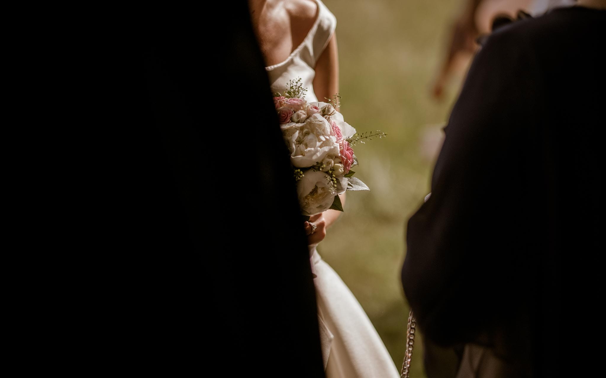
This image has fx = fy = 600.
the white peony at (310, 141) broader than 4 centimeters
Answer: yes
Confirm or deny: the bridal bouquet at (319, 148) is wider than 40 centimeters.
Answer: no
depth from camera for the white peony at (310, 141)
I need it in centimeters.
Answer: 109.0 centimeters
